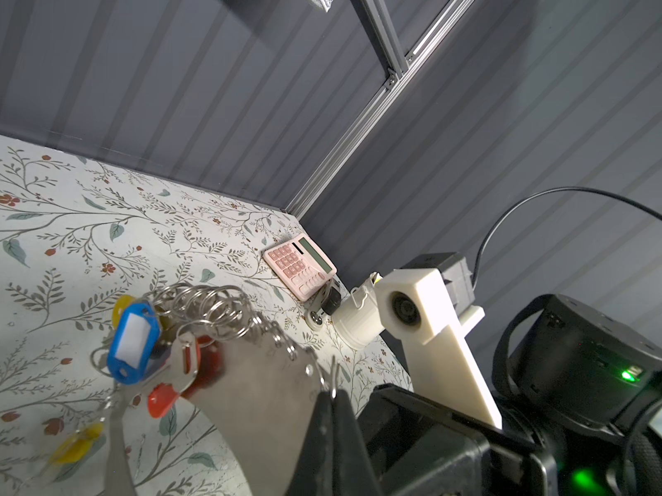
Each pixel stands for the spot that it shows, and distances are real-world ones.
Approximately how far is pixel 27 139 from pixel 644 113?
980 millimetres

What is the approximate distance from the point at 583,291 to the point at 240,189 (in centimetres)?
74.2

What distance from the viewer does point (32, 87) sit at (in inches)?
13.24

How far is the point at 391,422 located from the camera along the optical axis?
6.06 inches

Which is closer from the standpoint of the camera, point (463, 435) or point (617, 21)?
point (463, 435)

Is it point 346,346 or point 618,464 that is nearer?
point 618,464

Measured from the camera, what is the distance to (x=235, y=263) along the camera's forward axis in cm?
46.9

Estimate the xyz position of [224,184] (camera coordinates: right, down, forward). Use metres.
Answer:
(-0.239, -0.134, 0.627)

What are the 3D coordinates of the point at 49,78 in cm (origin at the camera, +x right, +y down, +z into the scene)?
(-34.3, -19.3, 34.1)

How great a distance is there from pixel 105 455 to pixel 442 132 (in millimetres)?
751

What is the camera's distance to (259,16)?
1.419 feet

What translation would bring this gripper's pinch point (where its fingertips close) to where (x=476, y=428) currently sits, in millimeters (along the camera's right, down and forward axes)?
(75, 35, 48)

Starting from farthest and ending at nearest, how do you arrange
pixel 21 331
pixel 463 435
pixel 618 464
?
1. pixel 21 331
2. pixel 618 464
3. pixel 463 435

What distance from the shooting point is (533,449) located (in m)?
0.12

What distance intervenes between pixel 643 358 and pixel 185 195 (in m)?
0.57

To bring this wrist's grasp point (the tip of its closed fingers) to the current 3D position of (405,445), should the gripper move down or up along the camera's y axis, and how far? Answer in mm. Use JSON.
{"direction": "down", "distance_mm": 51}

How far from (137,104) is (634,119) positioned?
0.85 meters

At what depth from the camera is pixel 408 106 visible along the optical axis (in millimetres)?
711

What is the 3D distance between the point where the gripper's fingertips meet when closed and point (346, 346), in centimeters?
45.2

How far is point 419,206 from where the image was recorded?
68.7 cm

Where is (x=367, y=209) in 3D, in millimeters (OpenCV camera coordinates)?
(99, -96, 753)

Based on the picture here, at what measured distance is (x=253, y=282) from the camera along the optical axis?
467mm

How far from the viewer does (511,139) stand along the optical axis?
1.973 feet

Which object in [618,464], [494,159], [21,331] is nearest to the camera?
[618,464]

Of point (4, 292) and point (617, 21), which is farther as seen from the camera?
point (617, 21)

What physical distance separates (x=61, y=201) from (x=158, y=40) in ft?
0.76

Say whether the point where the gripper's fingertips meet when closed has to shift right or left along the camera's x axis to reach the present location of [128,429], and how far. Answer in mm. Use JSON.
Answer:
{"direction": "left", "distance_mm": 162}
